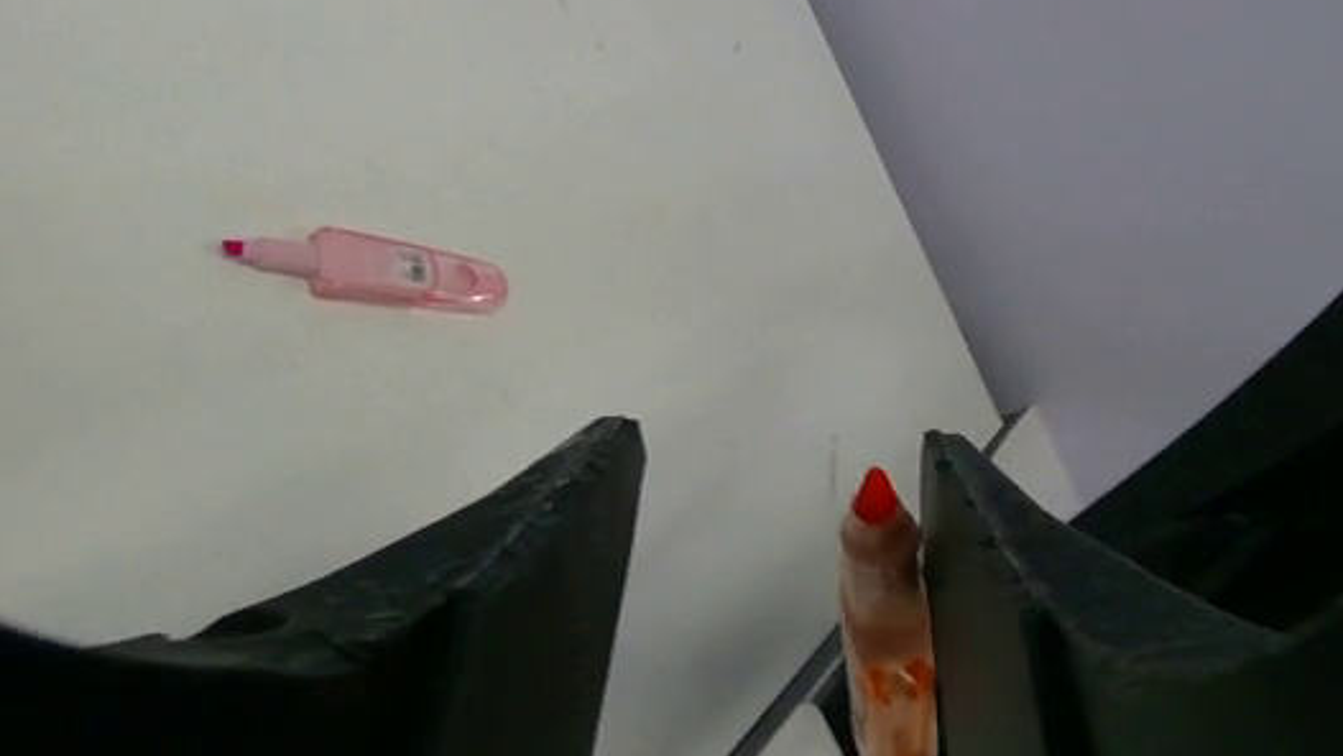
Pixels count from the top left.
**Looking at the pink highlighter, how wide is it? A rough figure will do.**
1 inch or so.

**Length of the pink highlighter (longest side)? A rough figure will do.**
My estimate is 4 inches.

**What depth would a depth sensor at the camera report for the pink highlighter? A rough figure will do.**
It's about 15 inches away.

